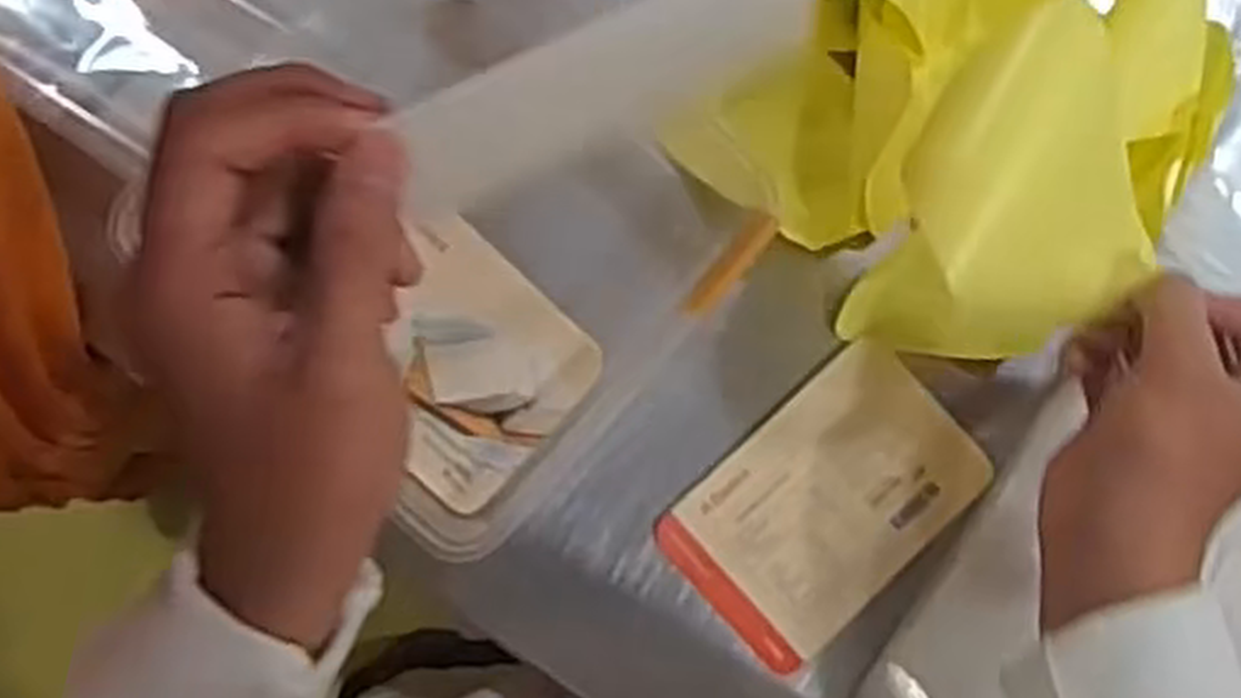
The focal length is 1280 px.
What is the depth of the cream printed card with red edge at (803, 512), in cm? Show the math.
Edge pixels: (713, 613), (938, 401)
Actual size ≈ 13.2 cm
Size in the image = √((938 - 713)² + (613 - 401)²) = 309 px
Distance from the camera = focal length · actual size / size in the image = 1280 · 13.2 / 309 = 54.7 cm
